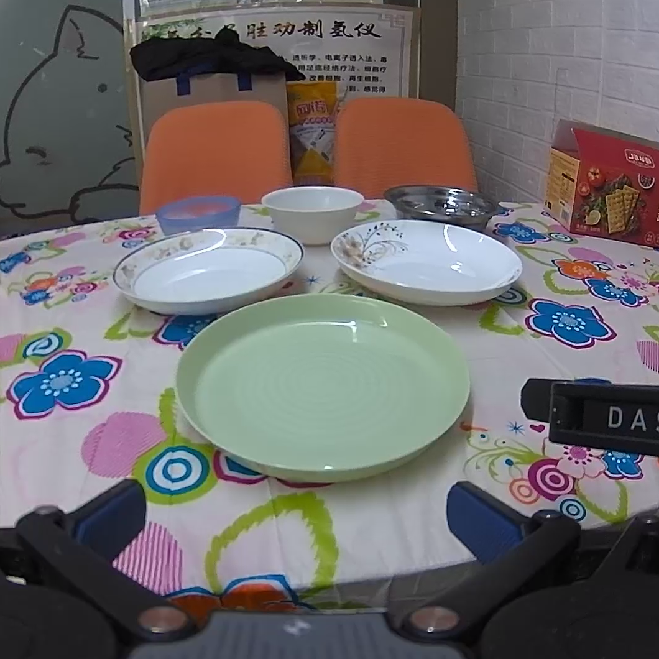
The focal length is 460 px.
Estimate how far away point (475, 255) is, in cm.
43.3
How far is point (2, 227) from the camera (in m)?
1.459
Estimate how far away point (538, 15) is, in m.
0.745
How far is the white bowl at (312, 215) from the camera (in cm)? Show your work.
Physical size ≈ 8.9 cm
Opposite edges: (270, 215), (355, 215)
Size in pixels = 355 - 270 = 85 px
Distance from the camera = focal length × physical size / size in pixels = 460 × 8.9 / 85 = 48.2 cm
